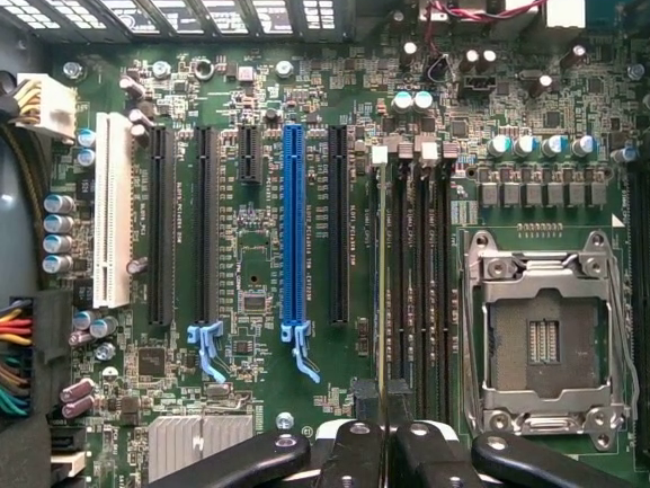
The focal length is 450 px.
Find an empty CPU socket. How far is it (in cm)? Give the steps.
Location: (545, 336)
Opposite edges: (542, 251), (547, 434)
Size in the image = √((547 − 542)² + (434 − 251)²) = 183 px
True size ≈ 8.4 cm
Depth = focal length × true size ÷ size in the image = 450 × 8.4 ÷ 183 = 20.7 cm
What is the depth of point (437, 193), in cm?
20.8
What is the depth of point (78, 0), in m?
0.175
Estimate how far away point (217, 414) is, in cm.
20.3
